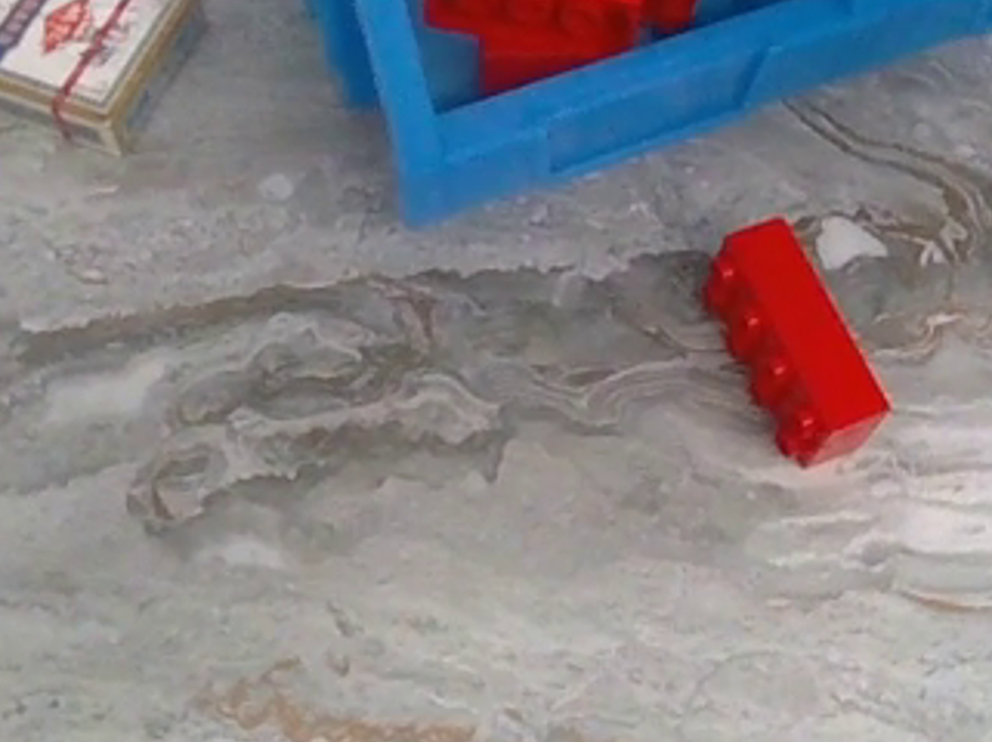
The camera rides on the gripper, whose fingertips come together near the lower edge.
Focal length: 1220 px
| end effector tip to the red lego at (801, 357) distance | 25 cm |
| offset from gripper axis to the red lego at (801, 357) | 7 cm to the right, 10 cm down |
